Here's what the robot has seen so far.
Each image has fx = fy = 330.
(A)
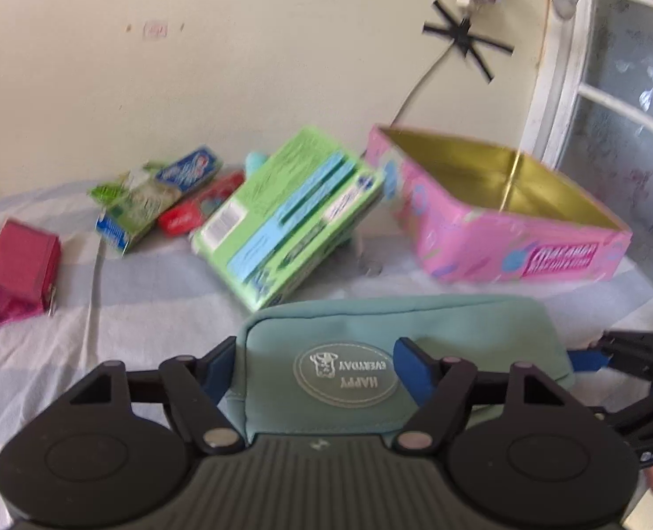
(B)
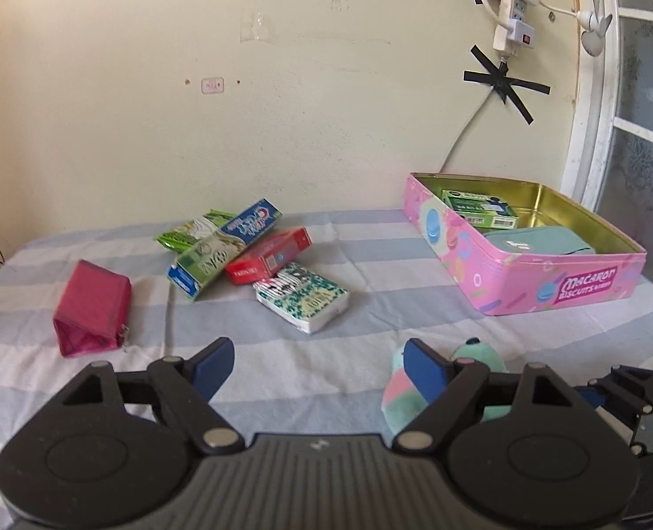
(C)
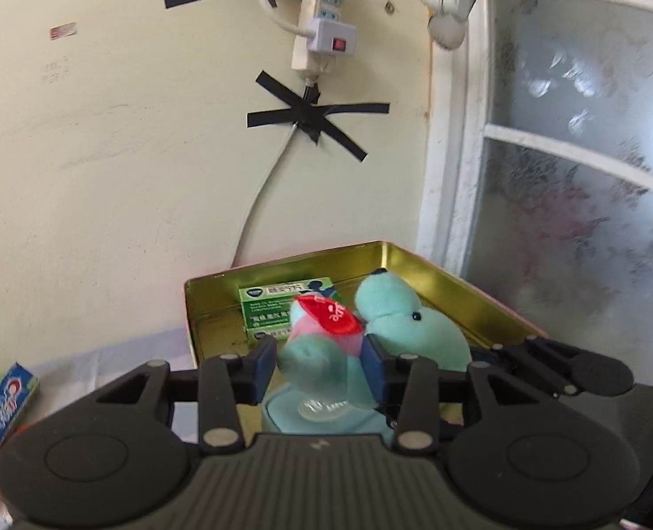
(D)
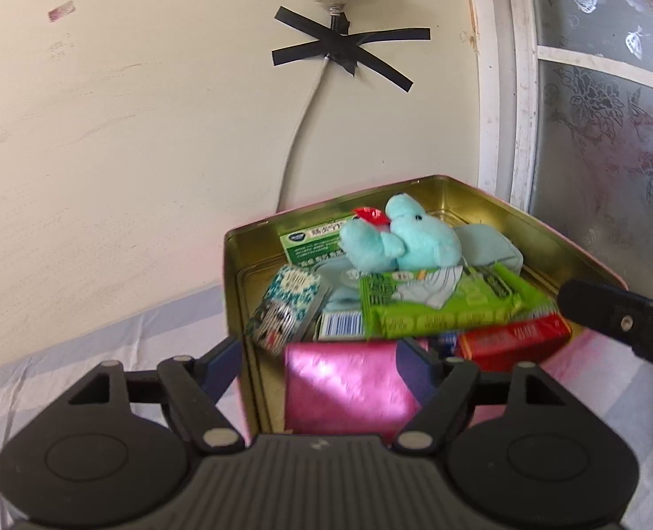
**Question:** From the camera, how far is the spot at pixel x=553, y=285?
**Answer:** 11 inches

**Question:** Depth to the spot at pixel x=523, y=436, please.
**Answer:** 2 inches

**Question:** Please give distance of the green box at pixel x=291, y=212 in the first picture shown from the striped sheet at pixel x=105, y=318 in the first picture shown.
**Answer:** 6 inches

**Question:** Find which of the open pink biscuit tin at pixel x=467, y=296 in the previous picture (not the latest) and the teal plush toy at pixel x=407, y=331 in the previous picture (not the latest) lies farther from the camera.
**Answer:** the open pink biscuit tin

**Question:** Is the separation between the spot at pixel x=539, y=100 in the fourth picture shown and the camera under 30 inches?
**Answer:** yes

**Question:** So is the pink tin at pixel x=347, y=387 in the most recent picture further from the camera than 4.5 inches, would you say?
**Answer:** yes

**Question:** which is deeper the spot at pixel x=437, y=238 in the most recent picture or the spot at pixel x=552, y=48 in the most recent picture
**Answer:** the spot at pixel x=552, y=48 in the most recent picture

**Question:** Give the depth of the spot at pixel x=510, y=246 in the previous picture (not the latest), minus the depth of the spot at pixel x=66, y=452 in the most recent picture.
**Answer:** 19 inches

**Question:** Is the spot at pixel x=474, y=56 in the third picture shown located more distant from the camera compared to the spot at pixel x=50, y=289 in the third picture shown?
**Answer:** yes

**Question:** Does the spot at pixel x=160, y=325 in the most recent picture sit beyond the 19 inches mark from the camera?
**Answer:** no

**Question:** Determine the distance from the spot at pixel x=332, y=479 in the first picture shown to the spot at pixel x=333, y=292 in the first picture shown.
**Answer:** 8 inches

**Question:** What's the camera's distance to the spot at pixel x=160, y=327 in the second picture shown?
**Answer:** 11 inches

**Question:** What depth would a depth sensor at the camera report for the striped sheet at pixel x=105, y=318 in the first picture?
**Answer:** 8 inches

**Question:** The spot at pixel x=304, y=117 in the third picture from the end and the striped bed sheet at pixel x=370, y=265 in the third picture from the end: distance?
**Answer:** 10 inches

